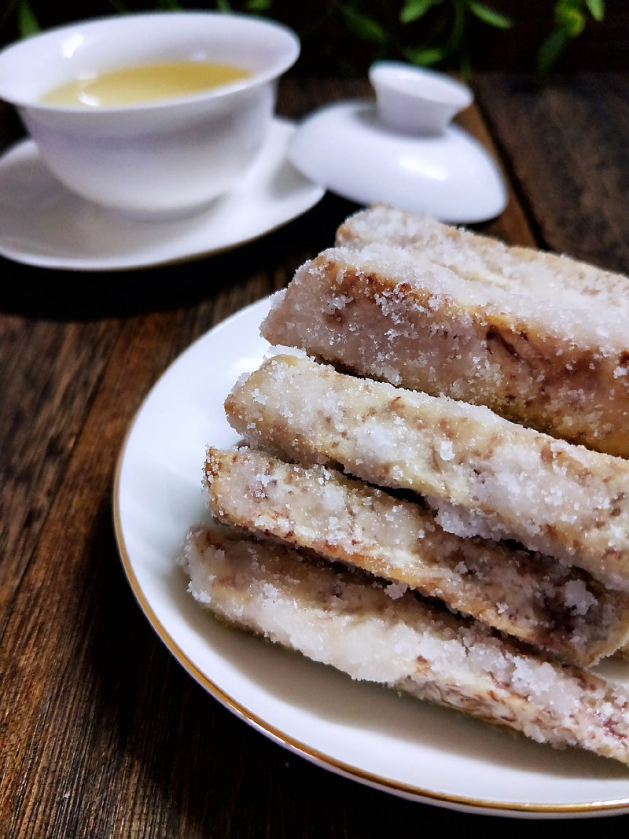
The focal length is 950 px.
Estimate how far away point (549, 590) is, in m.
0.202
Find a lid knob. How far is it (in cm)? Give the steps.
Pixel: (417, 97)
Edges: (369, 79), (462, 109)
Apparent size = √((462 - 369)² + (109 - 79)²) = 98 px
Real size ≈ 3.5 cm
Distance from the camera = focal length × real size / apparent size = 950 × 3.5 / 98 = 33.9 cm
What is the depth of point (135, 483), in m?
0.236
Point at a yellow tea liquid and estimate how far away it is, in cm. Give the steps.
Pixel: (143, 85)
Edges: (41, 98), (248, 71)
Apparent size = √((248 - 41)² + (98 - 71)²) = 209 px
Real size ≈ 7.5 cm
Distance from the camera = focal length × real size / apparent size = 950 × 7.5 / 209 = 34.1 cm
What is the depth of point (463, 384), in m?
0.215
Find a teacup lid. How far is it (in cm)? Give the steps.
Pixel: (402, 149)
Edges: (304, 120), (501, 177)
Apparent size = √((501 - 304)² + (177 - 120)²) = 205 px
Real size ≈ 7.3 cm
Distance from the camera = focal length × real size / apparent size = 950 × 7.3 / 205 = 33.8 cm
